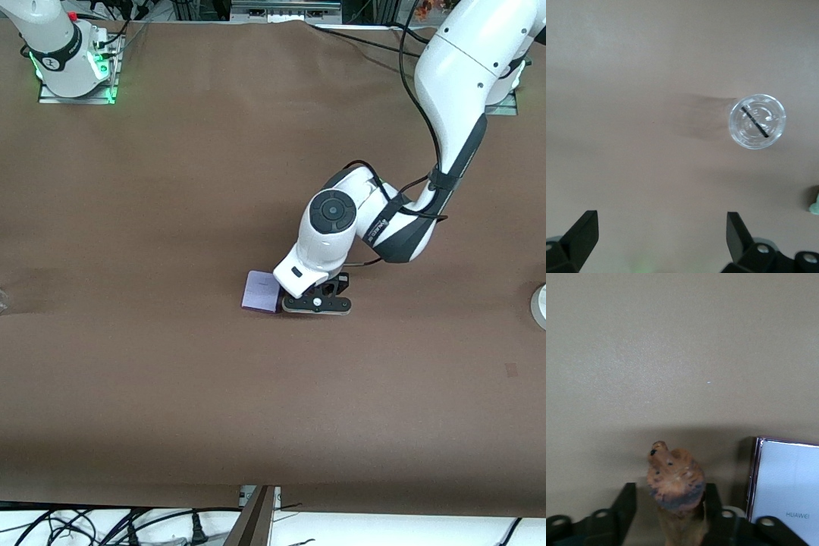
**Question:** Let me know whether pixel (x=733, y=58) is farther from the camera than 10 inches. True or false?
**Answer:** True.

**Question:** please estimate depth for the table at (x=662, y=228)
Measure in inches.
**Answer:** Somewhere near 23.8 inches.

**Question:** Hey, which is nearer the camera, pixel (x=743, y=102) or pixel (x=584, y=97)?
**Answer:** Pixel (x=743, y=102) is nearer.

**Question:** What is the distance between the camera and pixel (x=650, y=87), in inches?
**Answer:** It's about 20.1 inches away.

**Question:** Quick one: depth of pixel (x=818, y=197), in inches?
**Answer:** The depth is 21.6 inches.

**Question:** Calculate the distance from the table at (x=662, y=228) to pixel (x=733, y=58). Measure in inches.
**Answer:** roughly 18.6 inches

**Question:** How far away from the viewer does pixel (x=712, y=244) sit, in inches?
**Answer:** Estimated at 24.2 inches.

